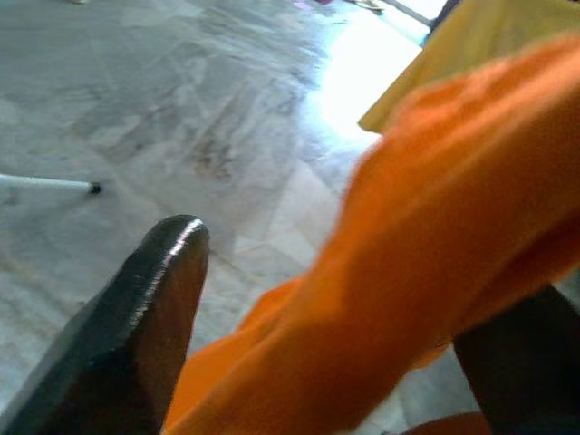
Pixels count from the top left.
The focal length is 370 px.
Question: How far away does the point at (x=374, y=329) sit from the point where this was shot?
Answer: 2.4 in.

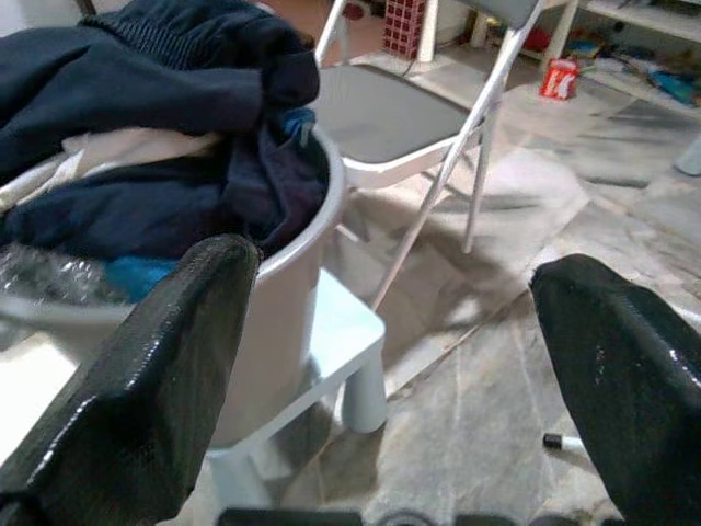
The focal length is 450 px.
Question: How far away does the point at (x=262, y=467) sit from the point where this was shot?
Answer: 30.6 in.

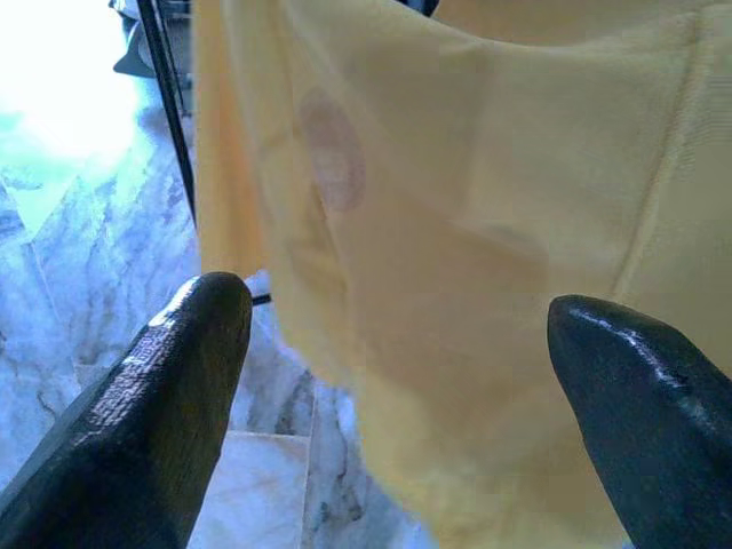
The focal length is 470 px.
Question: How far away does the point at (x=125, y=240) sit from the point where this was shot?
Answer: 38.9 in.

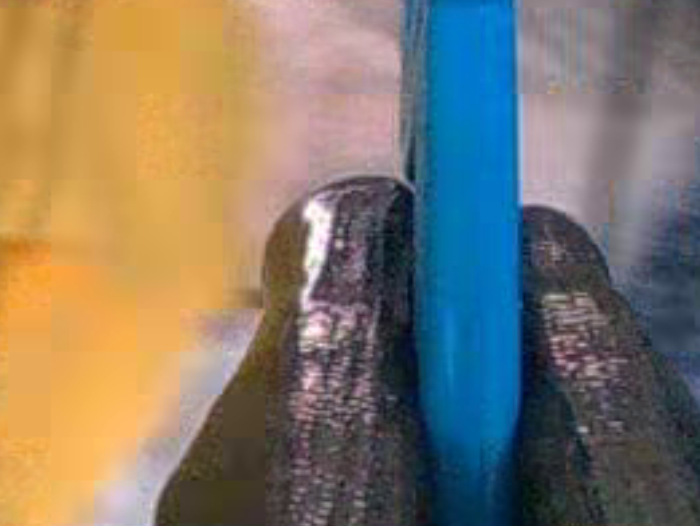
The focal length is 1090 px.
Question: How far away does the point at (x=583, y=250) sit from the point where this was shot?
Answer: 3.2 in.

